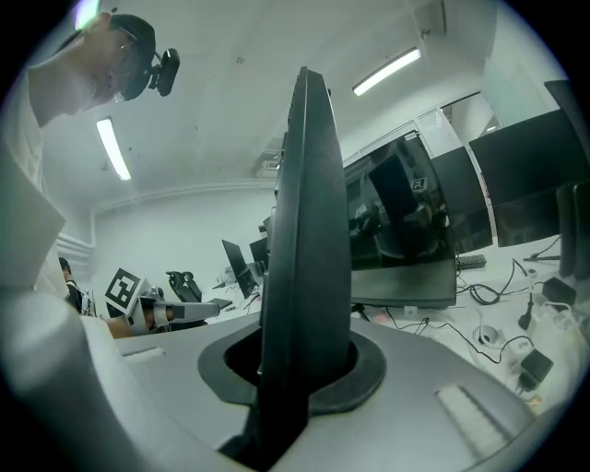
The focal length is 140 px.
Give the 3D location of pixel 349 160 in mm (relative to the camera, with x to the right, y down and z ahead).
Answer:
(1148, -1627, 2574)

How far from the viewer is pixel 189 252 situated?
2627 millimetres

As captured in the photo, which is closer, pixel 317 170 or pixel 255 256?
pixel 317 170

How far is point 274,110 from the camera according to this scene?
2.08 m

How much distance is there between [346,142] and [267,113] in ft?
5.49

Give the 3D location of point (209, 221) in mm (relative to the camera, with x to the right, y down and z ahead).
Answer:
(-2004, -407, 2989)

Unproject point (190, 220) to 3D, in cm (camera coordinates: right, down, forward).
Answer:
(-237.2, -41.4, 273.4)

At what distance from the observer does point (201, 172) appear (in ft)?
9.37

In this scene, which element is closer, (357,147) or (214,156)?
(357,147)

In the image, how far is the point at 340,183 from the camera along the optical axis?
0.08 metres

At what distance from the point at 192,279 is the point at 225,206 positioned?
202.2cm

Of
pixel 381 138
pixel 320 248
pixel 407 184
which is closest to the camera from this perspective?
pixel 320 248

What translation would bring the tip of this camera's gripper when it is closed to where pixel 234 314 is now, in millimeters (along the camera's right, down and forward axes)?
(-380, 437, 690)

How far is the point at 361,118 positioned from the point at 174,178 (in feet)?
13.96

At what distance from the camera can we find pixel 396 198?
24.0 cm

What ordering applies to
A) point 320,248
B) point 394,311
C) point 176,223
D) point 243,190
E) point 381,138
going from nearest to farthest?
1. point 320,248
2. point 394,311
3. point 381,138
4. point 176,223
5. point 243,190

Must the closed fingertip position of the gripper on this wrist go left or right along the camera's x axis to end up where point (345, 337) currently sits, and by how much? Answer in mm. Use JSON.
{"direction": "right", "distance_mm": 32}

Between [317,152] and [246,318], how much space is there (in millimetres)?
117

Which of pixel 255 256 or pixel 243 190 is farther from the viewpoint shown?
pixel 243 190

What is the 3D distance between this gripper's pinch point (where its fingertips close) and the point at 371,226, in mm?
275

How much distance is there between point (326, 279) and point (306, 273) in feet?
0.03

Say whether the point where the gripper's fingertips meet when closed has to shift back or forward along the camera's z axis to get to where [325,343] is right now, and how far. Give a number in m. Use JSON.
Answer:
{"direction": "back", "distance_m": 0.050}

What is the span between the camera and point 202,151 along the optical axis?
91.87 inches

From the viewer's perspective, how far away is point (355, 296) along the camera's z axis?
37.1 centimetres

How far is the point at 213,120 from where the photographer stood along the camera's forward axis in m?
1.81

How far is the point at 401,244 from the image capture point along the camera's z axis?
25.4cm

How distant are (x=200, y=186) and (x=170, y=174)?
805 millimetres
